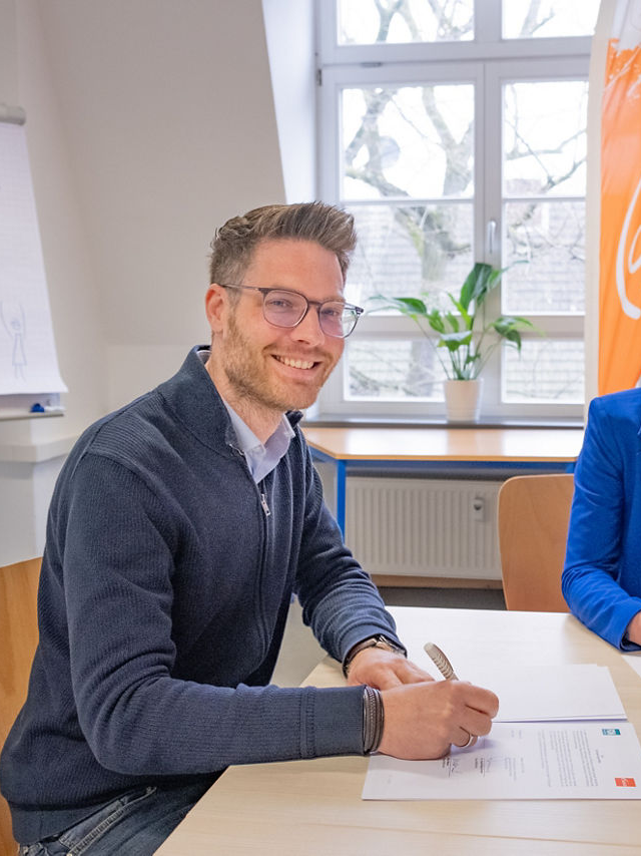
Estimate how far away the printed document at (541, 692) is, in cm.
113.4
